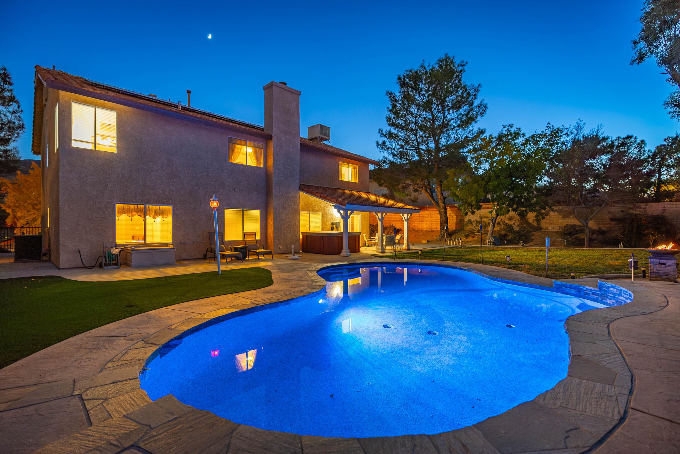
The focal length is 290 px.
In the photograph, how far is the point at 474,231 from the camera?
830 inches

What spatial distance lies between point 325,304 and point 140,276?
5.21m

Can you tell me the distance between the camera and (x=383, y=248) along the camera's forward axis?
14.6 metres

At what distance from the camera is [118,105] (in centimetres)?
963

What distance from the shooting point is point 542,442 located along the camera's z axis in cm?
179

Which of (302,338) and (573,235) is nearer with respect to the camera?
(302,338)

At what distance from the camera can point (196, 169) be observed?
11312mm

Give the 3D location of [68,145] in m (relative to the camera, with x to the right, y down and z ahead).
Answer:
(-8.31, -2.50, 8.80)

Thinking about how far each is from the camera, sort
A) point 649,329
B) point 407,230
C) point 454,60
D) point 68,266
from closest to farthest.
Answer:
point 649,329, point 68,266, point 407,230, point 454,60

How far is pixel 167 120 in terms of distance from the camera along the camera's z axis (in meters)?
10.6

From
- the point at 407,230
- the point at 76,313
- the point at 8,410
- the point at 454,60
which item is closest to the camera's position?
the point at 8,410

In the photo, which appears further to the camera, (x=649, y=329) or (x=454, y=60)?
(x=454, y=60)

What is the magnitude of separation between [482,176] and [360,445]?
19.2 metres

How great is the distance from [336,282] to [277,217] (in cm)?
570

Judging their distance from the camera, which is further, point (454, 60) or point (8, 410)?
point (454, 60)

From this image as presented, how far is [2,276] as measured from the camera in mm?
7715

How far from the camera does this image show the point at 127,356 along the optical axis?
10.0 feet

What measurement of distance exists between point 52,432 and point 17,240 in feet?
44.9

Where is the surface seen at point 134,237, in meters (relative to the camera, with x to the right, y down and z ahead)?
(-7.24, 0.37, 10.12)

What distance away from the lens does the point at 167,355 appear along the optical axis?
11.2ft

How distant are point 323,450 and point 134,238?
435 inches

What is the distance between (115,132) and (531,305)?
1304 cm

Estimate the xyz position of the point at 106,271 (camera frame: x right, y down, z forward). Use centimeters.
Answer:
(-693, 131, 855)
